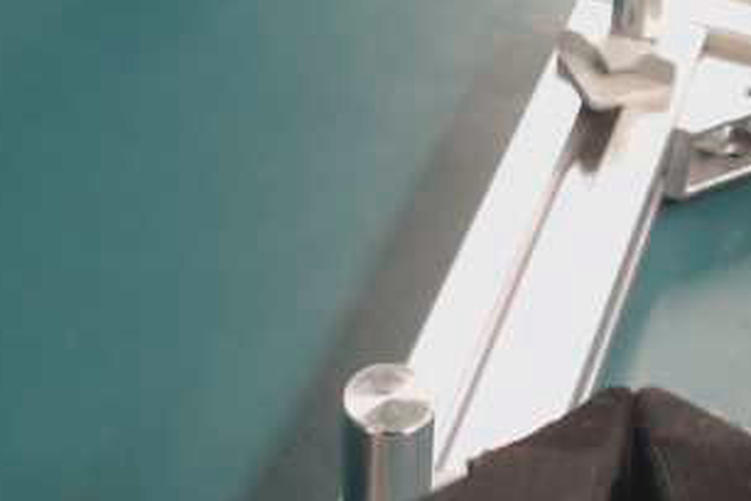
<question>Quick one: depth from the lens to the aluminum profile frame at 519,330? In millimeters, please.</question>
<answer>291 mm</answer>
